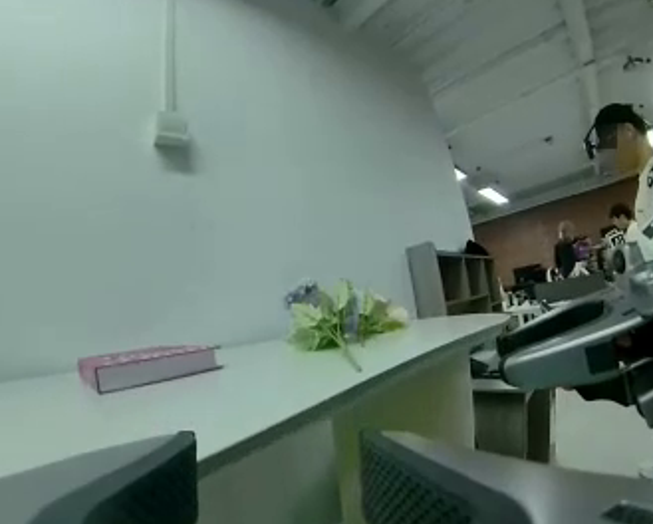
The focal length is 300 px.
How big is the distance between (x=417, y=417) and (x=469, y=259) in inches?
58.95

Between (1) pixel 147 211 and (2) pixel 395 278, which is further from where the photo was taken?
(2) pixel 395 278

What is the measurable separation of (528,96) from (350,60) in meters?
2.534

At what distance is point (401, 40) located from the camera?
6.572 ft

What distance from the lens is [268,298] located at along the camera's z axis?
32.13 inches

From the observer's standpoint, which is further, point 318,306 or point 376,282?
point 376,282

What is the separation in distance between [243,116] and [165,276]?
62.1cm

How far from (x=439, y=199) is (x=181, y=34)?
1641 millimetres

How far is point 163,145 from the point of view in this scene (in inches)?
28.00

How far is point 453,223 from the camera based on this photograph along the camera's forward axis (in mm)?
1957

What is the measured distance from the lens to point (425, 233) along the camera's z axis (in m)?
1.614

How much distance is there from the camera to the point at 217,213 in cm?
77.2

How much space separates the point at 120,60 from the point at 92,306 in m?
0.729

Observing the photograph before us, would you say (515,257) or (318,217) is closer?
(318,217)

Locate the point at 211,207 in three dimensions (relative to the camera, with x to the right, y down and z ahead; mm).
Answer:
(-306, -152, 764)

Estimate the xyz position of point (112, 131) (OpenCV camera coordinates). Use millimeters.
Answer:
(-527, -346, 615)

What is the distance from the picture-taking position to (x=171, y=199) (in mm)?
688

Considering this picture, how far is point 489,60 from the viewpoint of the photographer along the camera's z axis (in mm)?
2332

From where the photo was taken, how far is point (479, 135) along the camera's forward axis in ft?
12.175

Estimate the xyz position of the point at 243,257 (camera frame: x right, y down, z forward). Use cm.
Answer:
(-22.6, -1.5, 79.2)

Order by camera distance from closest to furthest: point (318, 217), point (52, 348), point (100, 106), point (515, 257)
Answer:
point (52, 348) → point (100, 106) → point (318, 217) → point (515, 257)

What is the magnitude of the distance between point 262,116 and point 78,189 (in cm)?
67.5

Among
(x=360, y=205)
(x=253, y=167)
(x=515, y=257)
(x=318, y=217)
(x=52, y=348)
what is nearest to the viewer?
(x=52, y=348)
